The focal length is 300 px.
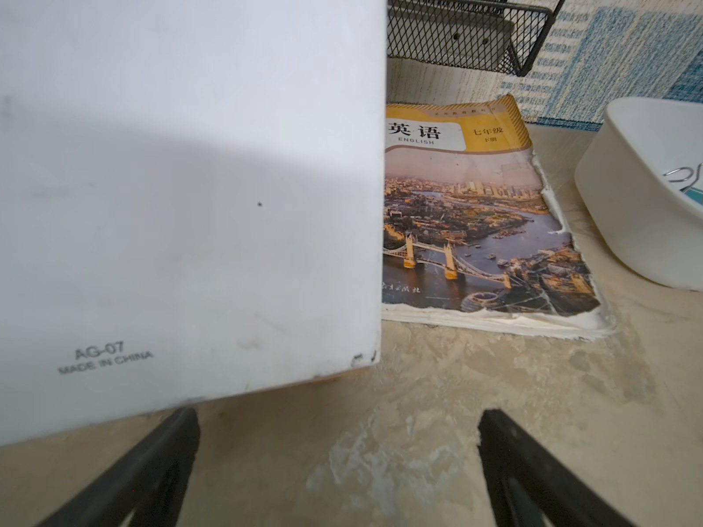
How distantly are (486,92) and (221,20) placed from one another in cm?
38.1

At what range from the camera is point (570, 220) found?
0.816 feet

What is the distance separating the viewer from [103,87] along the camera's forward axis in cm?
6.6

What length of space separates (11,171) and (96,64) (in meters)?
0.031

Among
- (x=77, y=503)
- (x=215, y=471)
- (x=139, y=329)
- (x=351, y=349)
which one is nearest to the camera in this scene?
(x=77, y=503)

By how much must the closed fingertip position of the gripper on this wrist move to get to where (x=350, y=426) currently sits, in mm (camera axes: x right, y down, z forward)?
(2, 31, 60)

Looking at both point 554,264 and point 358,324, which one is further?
point 554,264

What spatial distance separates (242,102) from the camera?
0.077m

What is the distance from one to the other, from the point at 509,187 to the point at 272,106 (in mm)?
233

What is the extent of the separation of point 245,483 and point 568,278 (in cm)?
22.0

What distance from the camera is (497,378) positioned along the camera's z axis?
0.584ft

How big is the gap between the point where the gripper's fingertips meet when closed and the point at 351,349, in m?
0.022

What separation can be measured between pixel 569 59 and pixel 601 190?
0.642 ft

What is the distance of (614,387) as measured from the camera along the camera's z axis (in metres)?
0.182

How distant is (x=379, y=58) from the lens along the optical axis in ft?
0.274

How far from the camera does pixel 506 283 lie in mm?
197

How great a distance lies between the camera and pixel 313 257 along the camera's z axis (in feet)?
0.307

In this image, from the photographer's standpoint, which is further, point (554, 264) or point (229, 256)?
point (554, 264)

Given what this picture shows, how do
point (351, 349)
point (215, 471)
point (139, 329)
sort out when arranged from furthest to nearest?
point (215, 471) > point (351, 349) > point (139, 329)

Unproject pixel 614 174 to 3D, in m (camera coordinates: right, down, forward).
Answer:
(0.197, -0.063, 0.228)

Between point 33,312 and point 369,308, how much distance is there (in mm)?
94

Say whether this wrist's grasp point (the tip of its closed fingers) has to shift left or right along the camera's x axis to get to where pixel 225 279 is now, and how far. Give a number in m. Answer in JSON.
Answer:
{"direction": "left", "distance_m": 0.035}

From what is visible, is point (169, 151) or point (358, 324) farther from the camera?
point (358, 324)

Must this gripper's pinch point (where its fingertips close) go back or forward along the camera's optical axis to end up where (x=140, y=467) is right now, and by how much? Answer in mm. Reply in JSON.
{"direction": "back", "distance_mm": 24}

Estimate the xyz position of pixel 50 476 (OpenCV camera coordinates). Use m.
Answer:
(-0.133, 0.088, 0.127)

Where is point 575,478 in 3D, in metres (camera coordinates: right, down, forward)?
(0.049, 0.044, 0.068)

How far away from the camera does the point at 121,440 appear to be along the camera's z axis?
14.0 cm
